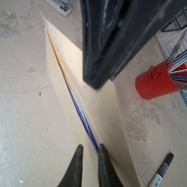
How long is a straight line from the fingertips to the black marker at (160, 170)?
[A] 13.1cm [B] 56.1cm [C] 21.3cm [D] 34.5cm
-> [D] 34.5cm
